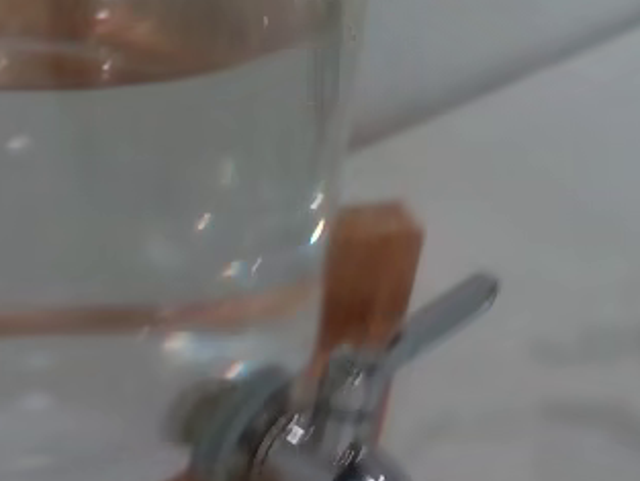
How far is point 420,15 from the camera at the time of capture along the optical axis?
669 millimetres

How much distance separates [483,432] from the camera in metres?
0.478

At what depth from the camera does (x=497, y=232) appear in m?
0.593

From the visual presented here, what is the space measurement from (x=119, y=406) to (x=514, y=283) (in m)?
0.316

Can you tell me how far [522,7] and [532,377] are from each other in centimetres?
28.8

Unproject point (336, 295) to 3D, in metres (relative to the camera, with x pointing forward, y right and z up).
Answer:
(0.343, 0.005, -0.015)

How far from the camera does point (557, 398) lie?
50.1cm

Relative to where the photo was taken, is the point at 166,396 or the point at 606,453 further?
the point at 606,453

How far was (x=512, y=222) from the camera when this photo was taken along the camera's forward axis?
0.601 m

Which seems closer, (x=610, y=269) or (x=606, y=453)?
(x=606, y=453)

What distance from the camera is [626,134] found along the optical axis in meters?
0.692

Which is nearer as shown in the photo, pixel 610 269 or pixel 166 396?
pixel 166 396

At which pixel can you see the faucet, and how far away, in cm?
[340, 475], 26.3 cm

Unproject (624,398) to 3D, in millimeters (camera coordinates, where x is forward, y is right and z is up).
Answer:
(506, 122, -63)

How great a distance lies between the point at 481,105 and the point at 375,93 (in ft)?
0.212

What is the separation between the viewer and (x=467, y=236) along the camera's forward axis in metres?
0.586

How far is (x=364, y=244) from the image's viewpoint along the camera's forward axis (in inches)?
13.11

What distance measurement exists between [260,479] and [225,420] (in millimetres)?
15
